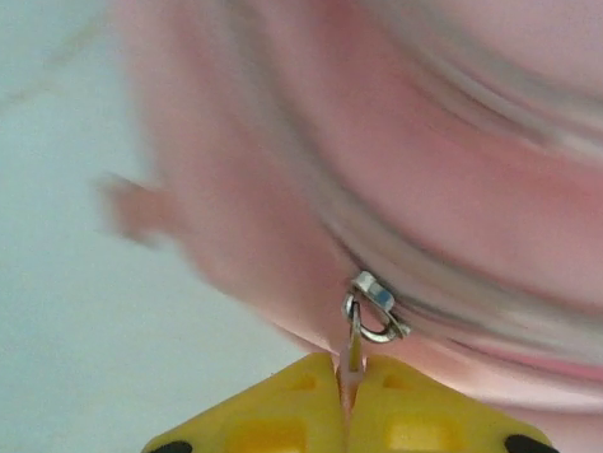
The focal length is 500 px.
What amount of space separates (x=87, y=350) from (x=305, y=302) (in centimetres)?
8.8

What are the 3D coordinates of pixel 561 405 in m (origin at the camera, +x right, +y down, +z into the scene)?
(0.088, 0.061, 0.166)

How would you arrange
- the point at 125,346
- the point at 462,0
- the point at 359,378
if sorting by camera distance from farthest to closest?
the point at 125,346 → the point at 462,0 → the point at 359,378

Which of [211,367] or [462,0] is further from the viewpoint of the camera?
[211,367]

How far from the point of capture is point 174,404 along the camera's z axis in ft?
0.654

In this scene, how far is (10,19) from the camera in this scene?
15.7 centimetres

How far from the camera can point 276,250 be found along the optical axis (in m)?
0.159

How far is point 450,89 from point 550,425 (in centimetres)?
11.9

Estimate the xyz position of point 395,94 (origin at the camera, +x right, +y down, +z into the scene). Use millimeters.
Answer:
(28, -39, 146)

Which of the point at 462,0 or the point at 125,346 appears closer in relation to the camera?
the point at 462,0

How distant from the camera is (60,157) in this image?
0.171 meters

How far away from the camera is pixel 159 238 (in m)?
0.179

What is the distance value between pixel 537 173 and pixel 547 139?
0.011 meters

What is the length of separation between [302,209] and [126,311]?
0.266 ft

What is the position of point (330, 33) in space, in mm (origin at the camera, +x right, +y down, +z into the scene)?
(8, -56, 141)

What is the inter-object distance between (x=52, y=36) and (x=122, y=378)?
4.82 inches

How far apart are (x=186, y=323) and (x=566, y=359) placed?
0.132 metres

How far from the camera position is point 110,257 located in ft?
0.595

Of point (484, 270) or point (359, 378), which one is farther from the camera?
point (484, 270)

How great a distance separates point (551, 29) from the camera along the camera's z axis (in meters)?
0.139

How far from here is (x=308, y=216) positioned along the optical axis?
0.151m

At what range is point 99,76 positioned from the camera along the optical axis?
0.534 ft

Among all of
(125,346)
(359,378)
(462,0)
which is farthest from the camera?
(125,346)
